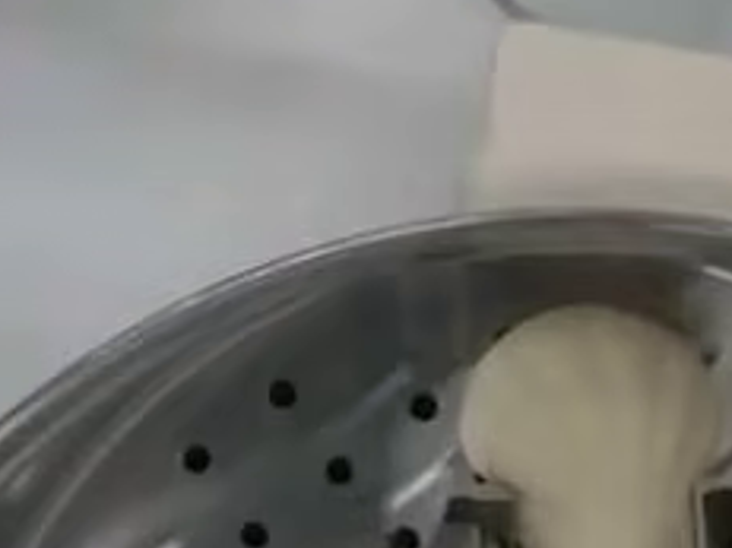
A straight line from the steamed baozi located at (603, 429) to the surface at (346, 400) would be seven centimetres long.
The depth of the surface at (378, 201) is forty centimetres.
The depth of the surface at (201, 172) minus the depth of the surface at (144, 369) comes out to eighteen centimetres.
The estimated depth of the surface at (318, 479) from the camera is twenty-seven centimetres.
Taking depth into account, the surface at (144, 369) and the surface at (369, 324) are six centimetres apart.
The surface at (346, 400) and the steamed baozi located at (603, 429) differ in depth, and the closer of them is the steamed baozi located at (603, 429).
